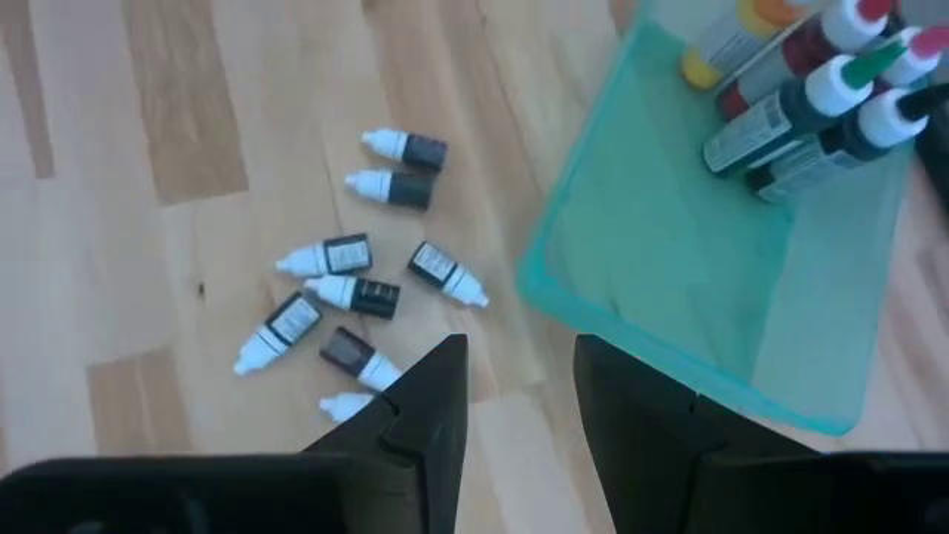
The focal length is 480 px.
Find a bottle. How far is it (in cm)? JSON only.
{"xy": [798, 110], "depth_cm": 26.2}
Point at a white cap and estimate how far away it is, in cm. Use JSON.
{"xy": [337, 405], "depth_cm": 23.8}
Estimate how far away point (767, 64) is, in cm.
29.7
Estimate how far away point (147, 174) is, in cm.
25.5
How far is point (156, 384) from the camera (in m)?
0.23
